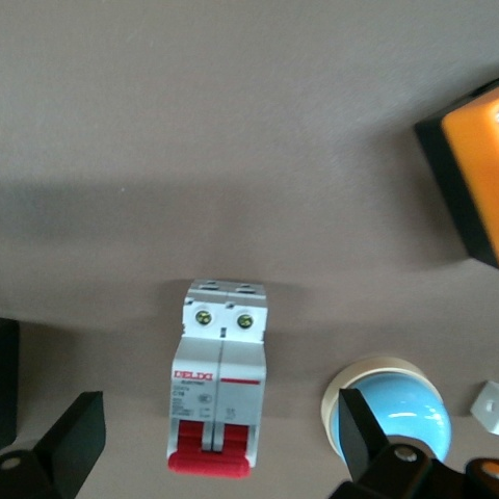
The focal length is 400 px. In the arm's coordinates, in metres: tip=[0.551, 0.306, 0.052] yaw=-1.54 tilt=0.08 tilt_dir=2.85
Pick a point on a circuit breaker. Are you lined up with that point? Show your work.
Circuit breaker: pixel (218, 369)
Where the gripper would land: (221, 397)
Gap right in the image ≈ -0.001 m
Gap up in the image ≈ 0.016 m
Image right, in the arm's axes = (cos(yaw), sin(yaw)) = (cos(-1.54), sin(-1.54)) = (0.031, -1.000)
Image up, in the arm's axes = (-sin(yaw), cos(yaw)) = (1.000, 0.031)
Move = gap right × image right + gap up × image up = -0.001 × (0.031, -1.000) + 0.016 × (1.000, 0.031) = (0.016, 0.001) m
Target = tip + move = (0.551, 0.306) + (0.016, 0.001) = (0.567, 0.307) m
Length of the move = √(0.016² + 0.001²) = 0.016 m
Lined up (within 0.02 m)? 0.016 < 0.02, so yes
